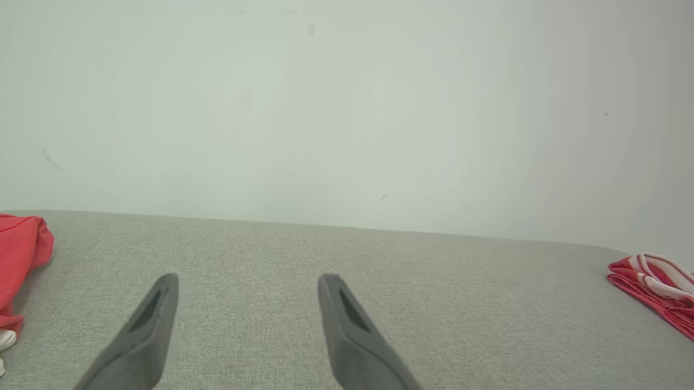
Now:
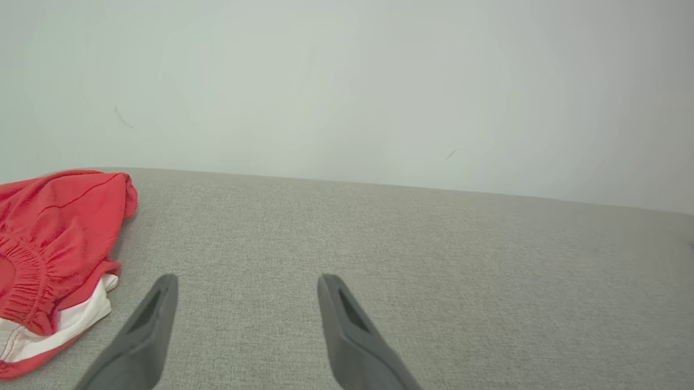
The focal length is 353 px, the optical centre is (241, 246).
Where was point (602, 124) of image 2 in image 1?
[512, 167]
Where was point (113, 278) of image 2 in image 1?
[10, 335]
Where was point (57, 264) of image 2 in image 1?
out of view
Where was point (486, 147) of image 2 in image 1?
[412, 190]
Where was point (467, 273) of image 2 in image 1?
[396, 312]
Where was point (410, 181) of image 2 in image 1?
[346, 222]
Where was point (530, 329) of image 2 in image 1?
[458, 367]
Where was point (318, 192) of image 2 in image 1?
[251, 234]
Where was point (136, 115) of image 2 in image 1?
[68, 157]
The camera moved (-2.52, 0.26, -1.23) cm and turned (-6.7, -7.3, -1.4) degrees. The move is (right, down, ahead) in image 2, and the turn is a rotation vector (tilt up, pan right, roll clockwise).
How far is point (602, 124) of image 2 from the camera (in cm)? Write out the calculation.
Same point in image 1: (512, 167)
Lens distortion: too large to triangulate
Depth ≈ 53.4 cm
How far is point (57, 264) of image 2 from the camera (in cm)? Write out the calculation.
Same point in image 1: out of view, so can't triangulate
Depth ≈ 22.8 cm
